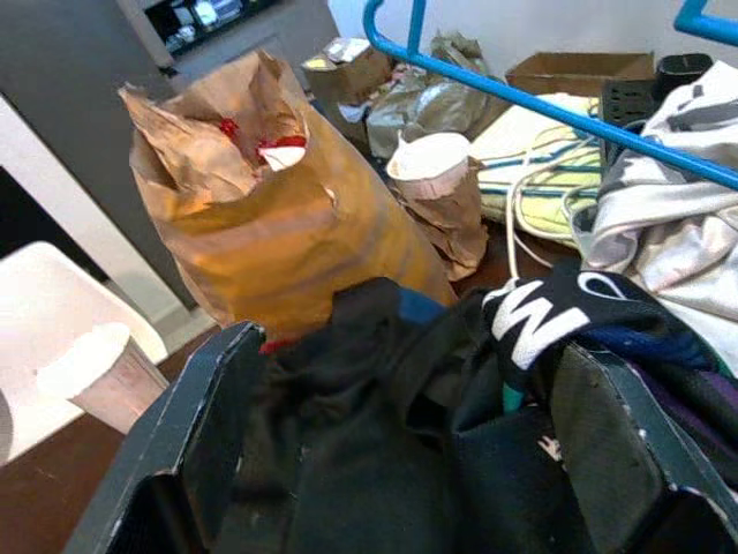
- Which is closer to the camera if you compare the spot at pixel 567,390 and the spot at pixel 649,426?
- the spot at pixel 649,426
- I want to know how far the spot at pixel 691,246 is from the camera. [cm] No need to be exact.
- 28 centimeters or so.
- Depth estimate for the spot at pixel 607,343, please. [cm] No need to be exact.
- Looks like 11 centimeters.
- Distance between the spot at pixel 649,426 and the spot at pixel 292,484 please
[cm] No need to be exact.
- Estimated: 24 centimeters.
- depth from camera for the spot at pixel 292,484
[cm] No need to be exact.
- Somewhere near 28 centimeters.
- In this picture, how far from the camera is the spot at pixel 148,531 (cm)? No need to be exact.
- Around 6 centimeters.
